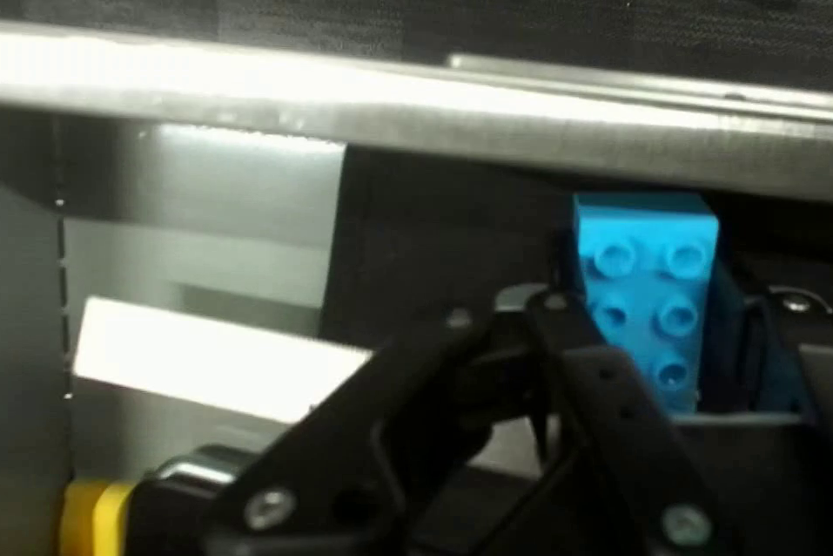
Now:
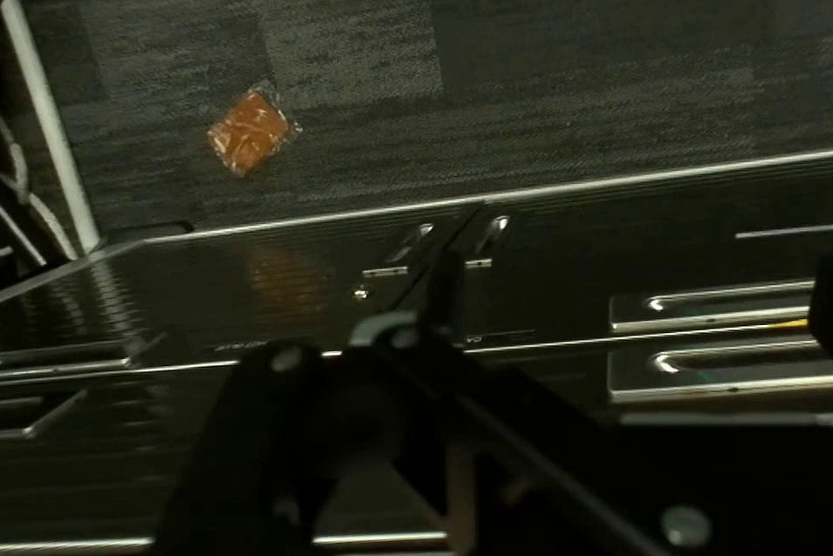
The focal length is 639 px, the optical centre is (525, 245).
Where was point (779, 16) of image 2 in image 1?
hidden
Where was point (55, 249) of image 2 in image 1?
out of view
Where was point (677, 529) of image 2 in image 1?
on the gripper
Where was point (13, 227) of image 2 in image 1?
out of view
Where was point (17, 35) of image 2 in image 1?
out of view
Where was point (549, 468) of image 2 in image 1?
on the gripper
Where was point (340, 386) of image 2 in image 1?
on the gripper
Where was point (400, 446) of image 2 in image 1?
on the gripper
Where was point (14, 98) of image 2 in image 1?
out of view
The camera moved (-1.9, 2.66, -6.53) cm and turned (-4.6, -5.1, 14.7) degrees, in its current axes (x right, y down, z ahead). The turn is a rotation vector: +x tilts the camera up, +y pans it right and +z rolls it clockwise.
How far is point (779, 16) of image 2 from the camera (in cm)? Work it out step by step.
Match in image 1: hidden, so can't triangulate
Estimated depth ≈ 91.7 cm
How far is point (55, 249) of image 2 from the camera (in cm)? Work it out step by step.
Match in image 1: out of view, so can't triangulate
Estimated depth ≈ 118.0 cm
